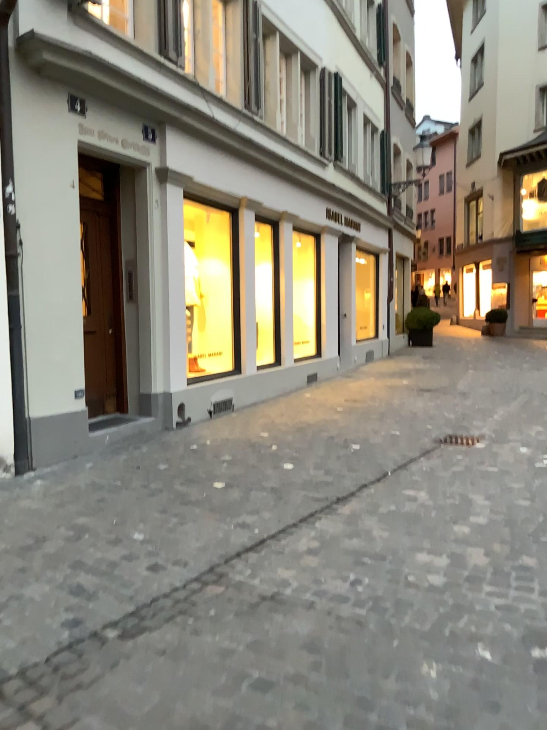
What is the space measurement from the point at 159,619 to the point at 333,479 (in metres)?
2.27

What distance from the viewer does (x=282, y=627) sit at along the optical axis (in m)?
2.49

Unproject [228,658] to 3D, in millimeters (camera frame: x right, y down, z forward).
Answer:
(-168, 1140, 2275)

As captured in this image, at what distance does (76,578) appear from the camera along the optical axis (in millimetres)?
2984

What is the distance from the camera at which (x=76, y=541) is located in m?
3.43

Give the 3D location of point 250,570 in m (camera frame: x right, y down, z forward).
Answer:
(-0.11, 1.08, 3.06)

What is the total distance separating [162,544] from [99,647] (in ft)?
3.31

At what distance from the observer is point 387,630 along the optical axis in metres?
2.43

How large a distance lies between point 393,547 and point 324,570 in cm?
47

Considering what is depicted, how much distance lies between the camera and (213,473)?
188 inches

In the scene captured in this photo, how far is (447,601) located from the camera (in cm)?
265

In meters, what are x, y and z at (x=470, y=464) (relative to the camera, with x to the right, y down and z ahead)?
(1.61, 0.87, 4.88)

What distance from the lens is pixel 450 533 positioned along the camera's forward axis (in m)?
3.45

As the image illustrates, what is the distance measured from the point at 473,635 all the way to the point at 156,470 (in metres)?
3.01

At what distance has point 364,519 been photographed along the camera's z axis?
3742mm

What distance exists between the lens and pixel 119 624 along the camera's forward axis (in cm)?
256
